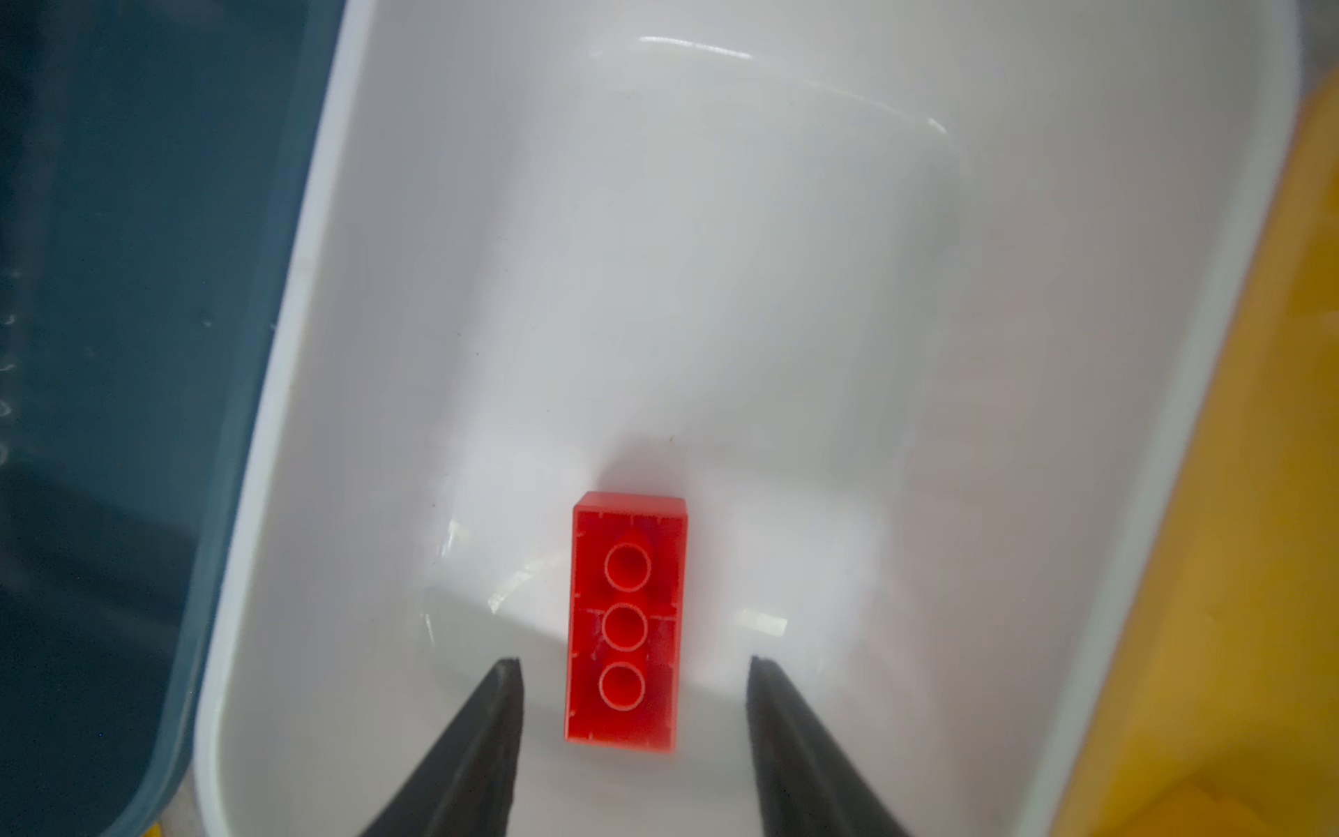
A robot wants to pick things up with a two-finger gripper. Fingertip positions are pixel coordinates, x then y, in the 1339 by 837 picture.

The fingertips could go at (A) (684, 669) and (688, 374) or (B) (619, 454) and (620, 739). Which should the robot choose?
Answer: B

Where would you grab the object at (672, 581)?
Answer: [[547, 593], [719, 609]]

